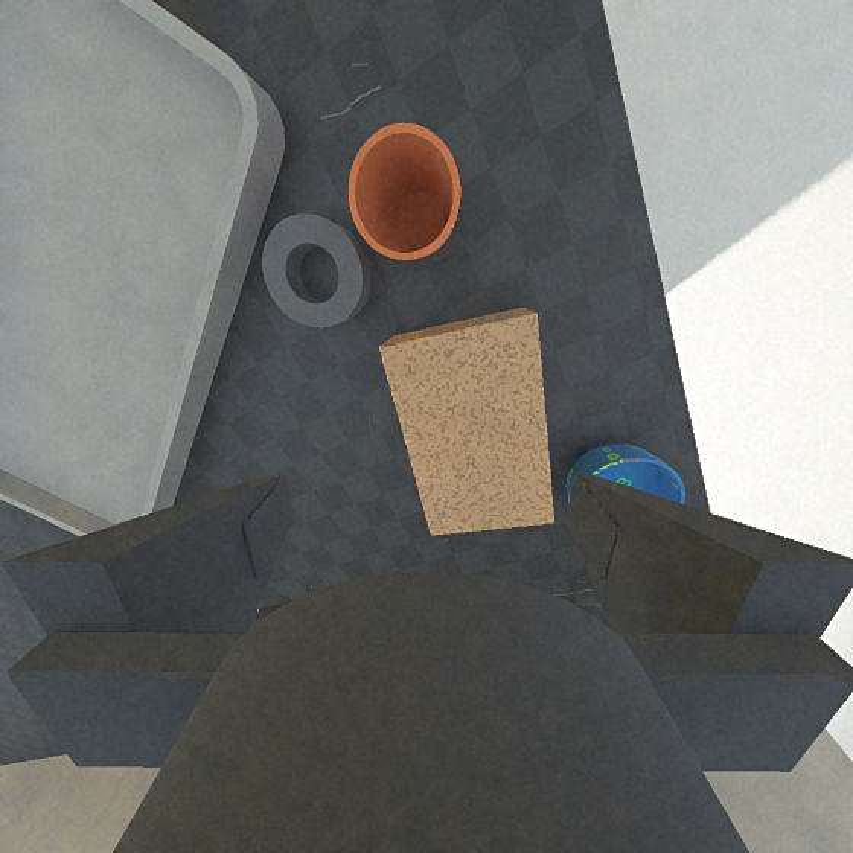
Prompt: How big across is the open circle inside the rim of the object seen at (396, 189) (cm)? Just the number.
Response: 4.0

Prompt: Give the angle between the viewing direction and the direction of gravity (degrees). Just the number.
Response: 25

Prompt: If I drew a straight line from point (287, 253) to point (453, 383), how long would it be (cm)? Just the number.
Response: 12.0

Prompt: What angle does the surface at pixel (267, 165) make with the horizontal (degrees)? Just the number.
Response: 90

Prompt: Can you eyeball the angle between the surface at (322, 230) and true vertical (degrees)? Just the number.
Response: 90

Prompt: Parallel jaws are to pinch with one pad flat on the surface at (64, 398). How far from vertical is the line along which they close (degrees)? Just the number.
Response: 0

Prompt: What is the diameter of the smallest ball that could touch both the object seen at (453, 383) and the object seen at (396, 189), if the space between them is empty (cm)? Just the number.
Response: 3.7

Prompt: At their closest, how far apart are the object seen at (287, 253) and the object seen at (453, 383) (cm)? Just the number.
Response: 2.6

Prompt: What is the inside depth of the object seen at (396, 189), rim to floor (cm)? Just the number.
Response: 5.7

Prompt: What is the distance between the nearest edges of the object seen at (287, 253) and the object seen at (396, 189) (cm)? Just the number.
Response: 1.9

